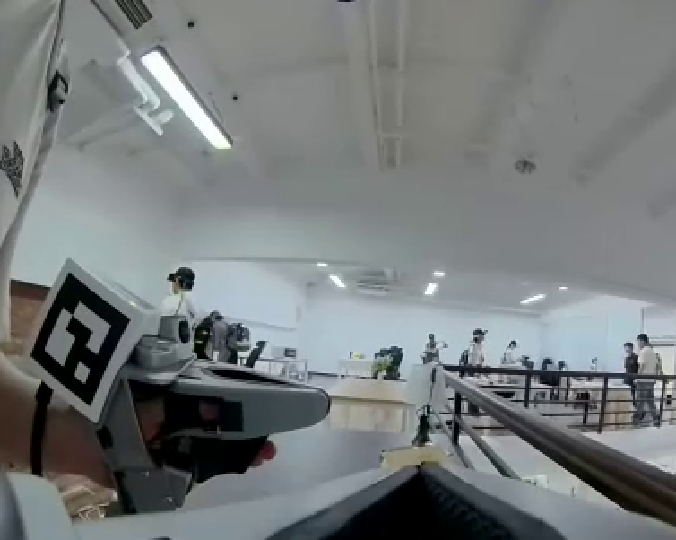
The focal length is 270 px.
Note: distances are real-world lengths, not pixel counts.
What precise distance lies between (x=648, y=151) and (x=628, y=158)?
0.274 metres

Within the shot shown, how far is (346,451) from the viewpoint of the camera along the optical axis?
92.9 cm

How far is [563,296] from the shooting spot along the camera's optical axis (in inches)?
156.79

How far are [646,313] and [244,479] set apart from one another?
653.5 cm

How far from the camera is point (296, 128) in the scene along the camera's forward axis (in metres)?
3.272

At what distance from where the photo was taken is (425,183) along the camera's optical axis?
342.7 centimetres

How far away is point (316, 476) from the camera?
723mm

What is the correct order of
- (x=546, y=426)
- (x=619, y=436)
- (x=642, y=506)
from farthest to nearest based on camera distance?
(x=619, y=436), (x=546, y=426), (x=642, y=506)

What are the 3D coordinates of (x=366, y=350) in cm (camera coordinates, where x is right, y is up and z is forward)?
(54.0, -162.7, 533.9)

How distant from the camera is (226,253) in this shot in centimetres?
399.2

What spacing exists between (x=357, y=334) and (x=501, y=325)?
9.664 feet

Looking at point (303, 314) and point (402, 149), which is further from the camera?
point (303, 314)

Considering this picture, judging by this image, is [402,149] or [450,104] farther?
[402,149]

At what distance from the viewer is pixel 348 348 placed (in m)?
5.441

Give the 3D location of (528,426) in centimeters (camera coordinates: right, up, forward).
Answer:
(48.2, -39.9, 50.4)

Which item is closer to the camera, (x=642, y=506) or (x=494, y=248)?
(x=642, y=506)

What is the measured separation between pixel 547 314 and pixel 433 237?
3.427 metres

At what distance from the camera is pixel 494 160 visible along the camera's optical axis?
10.165 feet

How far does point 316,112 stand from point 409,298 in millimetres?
3672

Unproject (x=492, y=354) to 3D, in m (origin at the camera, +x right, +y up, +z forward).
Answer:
(2.977, -1.591, 4.496)

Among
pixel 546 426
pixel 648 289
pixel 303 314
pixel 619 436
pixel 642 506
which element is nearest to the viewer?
pixel 642 506

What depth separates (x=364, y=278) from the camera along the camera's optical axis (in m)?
5.418

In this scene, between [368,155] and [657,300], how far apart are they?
489.3 cm
